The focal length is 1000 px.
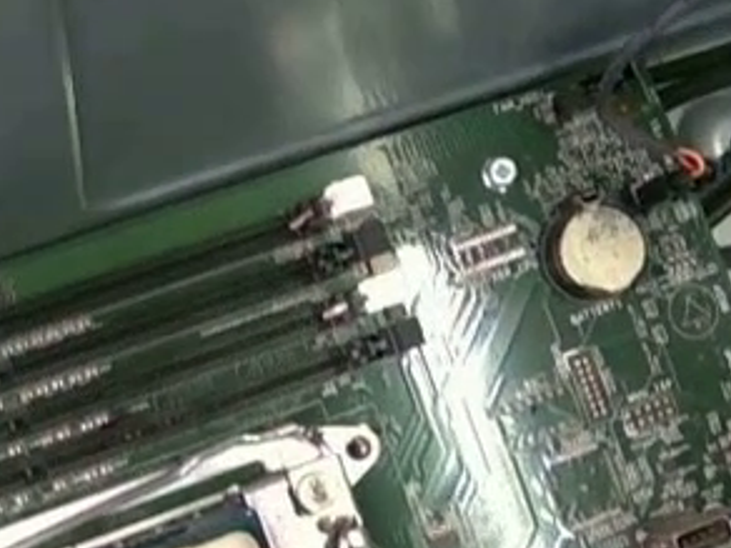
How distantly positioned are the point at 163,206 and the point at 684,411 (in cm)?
12.6

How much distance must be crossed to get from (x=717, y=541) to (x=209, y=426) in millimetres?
110

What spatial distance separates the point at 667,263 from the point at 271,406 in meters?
0.10

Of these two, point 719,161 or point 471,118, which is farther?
point 719,161

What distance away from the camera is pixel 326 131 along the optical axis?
0.702 feet

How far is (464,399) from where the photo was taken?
8.73 inches

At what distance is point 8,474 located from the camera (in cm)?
19.3

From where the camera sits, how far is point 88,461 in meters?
0.20

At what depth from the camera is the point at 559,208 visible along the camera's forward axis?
235mm

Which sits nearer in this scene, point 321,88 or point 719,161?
point 321,88

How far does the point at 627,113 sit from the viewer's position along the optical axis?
24.3cm

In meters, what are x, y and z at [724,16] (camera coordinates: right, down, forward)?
(0.081, -0.058, 0.250)

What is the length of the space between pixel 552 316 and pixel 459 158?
0.04 meters

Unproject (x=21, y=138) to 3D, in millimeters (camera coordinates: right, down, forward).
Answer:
(-52, -21, 147)

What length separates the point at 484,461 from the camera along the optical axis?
22.0 centimetres

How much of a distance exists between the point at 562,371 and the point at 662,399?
0.080 ft

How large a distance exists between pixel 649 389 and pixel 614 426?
12 millimetres

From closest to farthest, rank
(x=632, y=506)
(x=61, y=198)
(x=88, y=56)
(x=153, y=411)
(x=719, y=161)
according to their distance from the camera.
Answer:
(x=88, y=56) → (x=61, y=198) → (x=153, y=411) → (x=632, y=506) → (x=719, y=161)

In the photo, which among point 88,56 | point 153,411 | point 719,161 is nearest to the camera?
point 88,56

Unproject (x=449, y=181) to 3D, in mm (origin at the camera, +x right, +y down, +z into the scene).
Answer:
(18, -20, 230)

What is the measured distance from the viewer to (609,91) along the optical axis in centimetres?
22.2

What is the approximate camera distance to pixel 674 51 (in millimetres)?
263

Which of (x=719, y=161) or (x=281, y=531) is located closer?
(x=281, y=531)
